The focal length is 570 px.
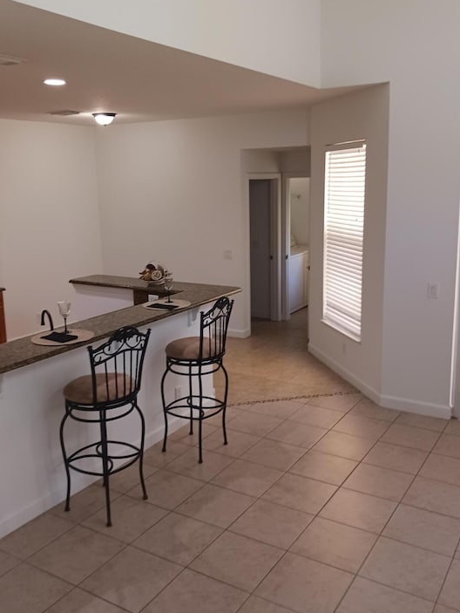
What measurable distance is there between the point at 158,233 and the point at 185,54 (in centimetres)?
436

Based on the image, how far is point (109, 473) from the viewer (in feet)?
11.2

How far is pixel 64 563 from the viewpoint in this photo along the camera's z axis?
311 centimetres

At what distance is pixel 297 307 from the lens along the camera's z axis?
8.90m

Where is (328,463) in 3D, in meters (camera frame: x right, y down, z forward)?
(0.70, 1.12, 4.12)

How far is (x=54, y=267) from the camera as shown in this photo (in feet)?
24.3

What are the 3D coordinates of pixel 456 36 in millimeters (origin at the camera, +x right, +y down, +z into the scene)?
(1712, -2037, 4194)

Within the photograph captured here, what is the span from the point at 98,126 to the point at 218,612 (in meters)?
6.51

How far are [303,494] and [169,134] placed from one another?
5118 mm

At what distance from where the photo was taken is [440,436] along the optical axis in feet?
14.8

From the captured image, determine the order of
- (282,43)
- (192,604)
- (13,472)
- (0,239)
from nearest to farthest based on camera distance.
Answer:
(192,604)
(13,472)
(282,43)
(0,239)

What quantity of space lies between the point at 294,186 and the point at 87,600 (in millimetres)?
7235

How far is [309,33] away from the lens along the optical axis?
457 centimetres

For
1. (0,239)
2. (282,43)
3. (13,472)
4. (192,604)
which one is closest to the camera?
(192,604)

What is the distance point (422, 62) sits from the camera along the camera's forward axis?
4354 mm

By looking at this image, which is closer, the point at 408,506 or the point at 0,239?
the point at 408,506

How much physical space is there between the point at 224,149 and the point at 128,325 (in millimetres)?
3790

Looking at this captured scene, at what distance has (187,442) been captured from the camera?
452 cm

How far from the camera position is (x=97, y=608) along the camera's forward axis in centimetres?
278

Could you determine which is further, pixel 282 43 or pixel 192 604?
pixel 282 43

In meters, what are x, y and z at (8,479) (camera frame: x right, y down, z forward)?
(-1.28, 0.99, 3.34)

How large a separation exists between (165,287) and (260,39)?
221 centimetres

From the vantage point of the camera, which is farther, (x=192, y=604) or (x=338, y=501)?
(x=338, y=501)
